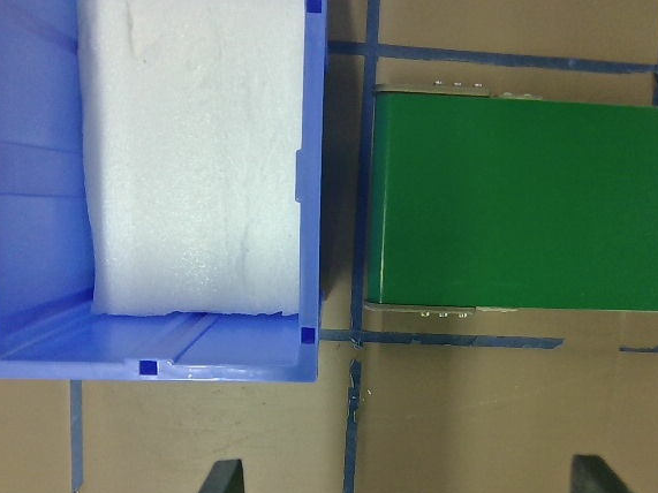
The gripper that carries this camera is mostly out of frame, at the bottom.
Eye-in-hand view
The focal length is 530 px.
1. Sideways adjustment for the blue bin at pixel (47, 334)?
22.8 centimeters to the left
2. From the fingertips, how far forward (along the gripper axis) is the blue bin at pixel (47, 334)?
about 20.2 centimeters
